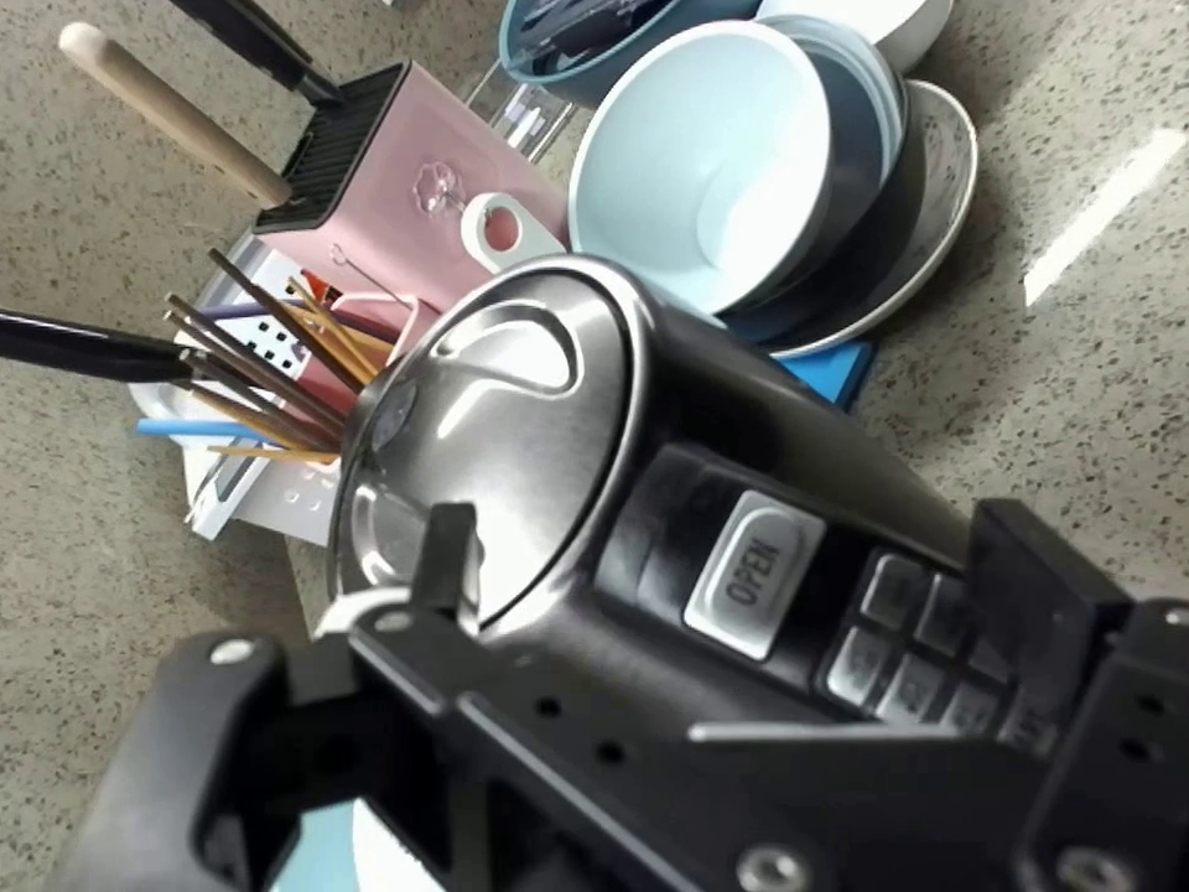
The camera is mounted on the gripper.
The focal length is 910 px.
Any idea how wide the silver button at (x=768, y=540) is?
17 millimeters

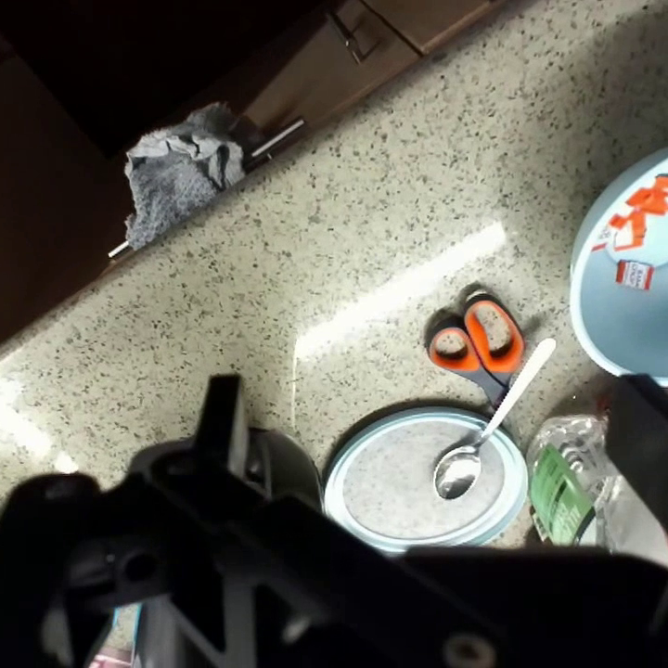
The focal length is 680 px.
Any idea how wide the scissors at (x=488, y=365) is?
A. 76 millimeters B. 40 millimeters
A. 76 millimeters

